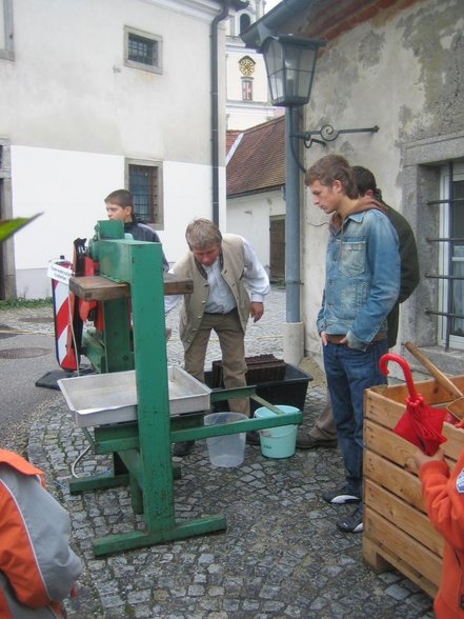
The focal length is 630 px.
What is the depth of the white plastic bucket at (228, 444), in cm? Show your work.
Endpoints: (226, 411), (226, 468)
True size ≈ 37.4 cm
Size in the image = 468 - 411 = 57 px
Depth = focal length · true size / size in the image = 630 · 37.4 / 57 = 413.4 cm
